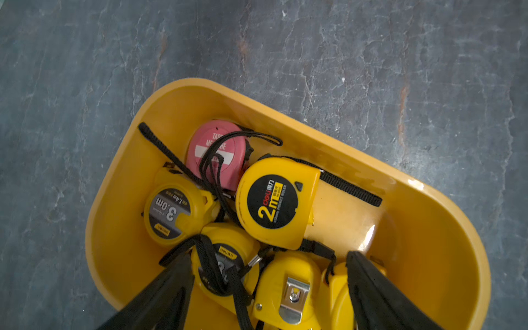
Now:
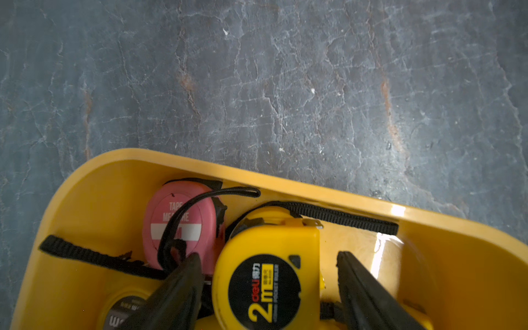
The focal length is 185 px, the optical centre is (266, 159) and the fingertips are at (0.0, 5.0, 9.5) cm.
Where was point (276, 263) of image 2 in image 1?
[285, 184]
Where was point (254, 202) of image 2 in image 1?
[274, 153]
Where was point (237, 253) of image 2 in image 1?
[261, 170]
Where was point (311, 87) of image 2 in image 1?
[342, 76]
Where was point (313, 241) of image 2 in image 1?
[315, 177]
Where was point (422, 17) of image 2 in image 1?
[454, 40]
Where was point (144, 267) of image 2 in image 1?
[189, 171]
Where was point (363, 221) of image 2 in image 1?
[355, 189]
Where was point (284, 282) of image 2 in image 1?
[287, 198]
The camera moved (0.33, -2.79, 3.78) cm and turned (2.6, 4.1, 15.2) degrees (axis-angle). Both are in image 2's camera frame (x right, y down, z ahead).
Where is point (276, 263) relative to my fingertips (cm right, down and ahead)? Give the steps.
In image 1: (285, 184)
Lens distortion: small
Without the rotation = (285, 184) rotated by (-2.6, -4.1, -15.2) degrees = (279, 188)
Shift in y = 188 - 263 = -75 px
Pixels from centre = 188 - 159 = 29 px
Depth = (focal length · move down - pixels from centre · move ahead) / shift = (185 · (-2.79) - 29 · 3.78) / (-75) = (-516.15 - 109.62) / (-75) = -625.77 / (-75) = 8.3 cm
Right of the camera ≈ 0.5 cm
Down from the camera ≈ 4.4 cm
Offset = (right, down, depth) - fingertips = (0.5, 4.4, 8.3) - (0.0, 5.0, 9.5) = (0.5, -0.6, -1.2) cm
Would the fingertips close on that exact spot? maybe
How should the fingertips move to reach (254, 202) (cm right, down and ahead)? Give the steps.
In image 1: (274, 153)
Lens distortion: small, but non-square pixels can throw off triangulation
Depth ≈ 14.0 cm
Right of the camera ≈ -0.9 cm
Down from the camera ≈ 3.1 cm
Offset = (right, down, depth) - fingertips = (-0.9, 3.1, 14.0) - (0.0, 5.0, 9.5) = (-0.9, -1.9, 4.5) cm
Would the fingertips close on that exact spot? no
